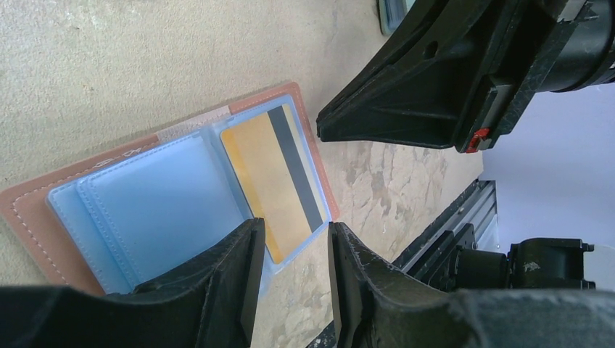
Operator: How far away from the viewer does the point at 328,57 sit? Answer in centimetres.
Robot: It's about 24.4cm away.
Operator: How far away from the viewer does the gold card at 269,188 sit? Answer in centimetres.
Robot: It's about 18.4cm away.
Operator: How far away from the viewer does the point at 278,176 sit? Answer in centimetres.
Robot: It's about 19.0cm away.
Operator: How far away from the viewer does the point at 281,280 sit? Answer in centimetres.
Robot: It's about 20.6cm away.
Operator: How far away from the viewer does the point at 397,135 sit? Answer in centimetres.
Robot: It's about 19.3cm away.
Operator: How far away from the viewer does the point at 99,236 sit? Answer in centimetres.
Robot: It's about 11.7cm away.
